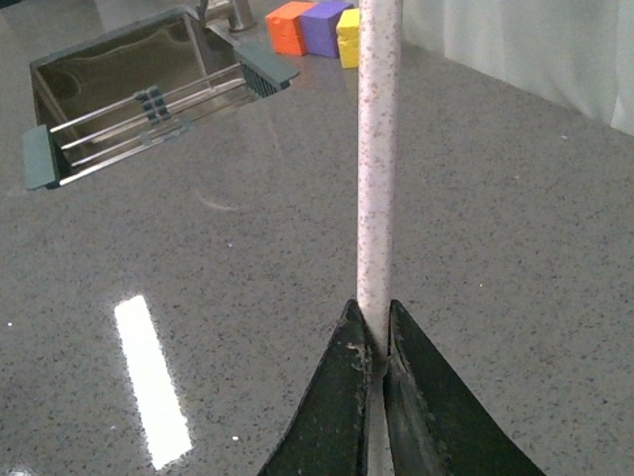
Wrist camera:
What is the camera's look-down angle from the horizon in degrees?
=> ~42 degrees
